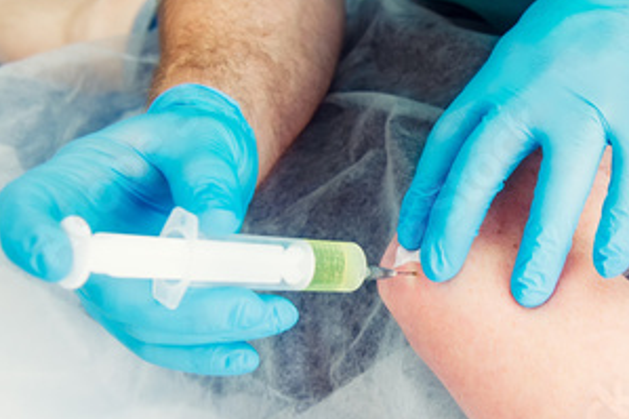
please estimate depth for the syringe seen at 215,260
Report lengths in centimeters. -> 40.3
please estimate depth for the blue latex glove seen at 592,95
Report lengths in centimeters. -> 44.8
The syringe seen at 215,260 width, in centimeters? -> 1.9
